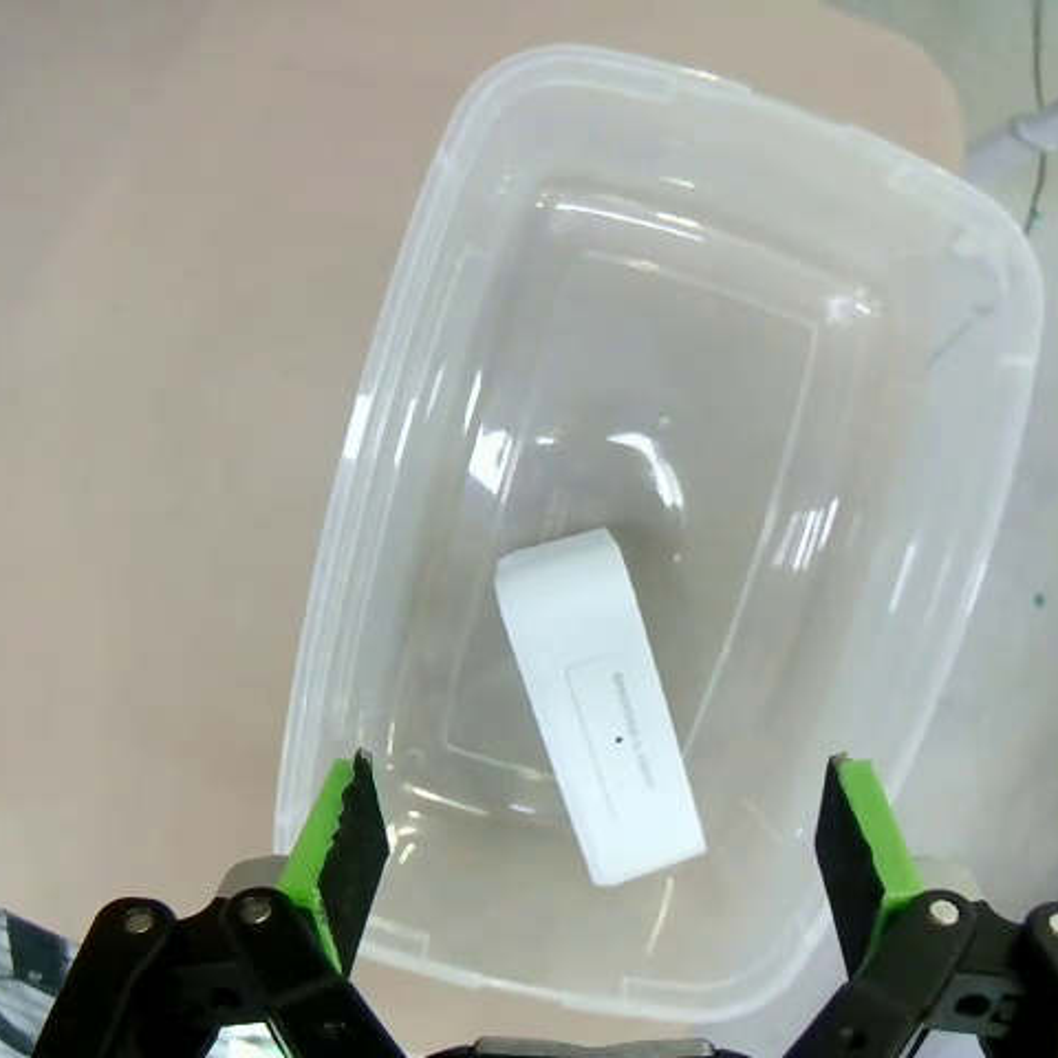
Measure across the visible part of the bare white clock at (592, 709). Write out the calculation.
True size ≈ 4.7 cm
Edge pixels: (538, 726), (663, 689)
Size in the image = sqrt((663 - 538)^2 + (726 - 689)^2) = 130 px
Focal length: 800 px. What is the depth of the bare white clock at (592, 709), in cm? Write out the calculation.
Distance from the camera = focal length * true size / size in the image = 800 * 4.7 / 130 = 28.9 cm
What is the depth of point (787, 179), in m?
0.263
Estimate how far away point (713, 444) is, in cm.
34.2
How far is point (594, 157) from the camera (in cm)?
29.0
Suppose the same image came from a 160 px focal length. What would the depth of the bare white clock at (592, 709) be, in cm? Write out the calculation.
Distance from the camera = focal length * true size / size in the image = 160 * 4.7 / 130 = 5.8 cm
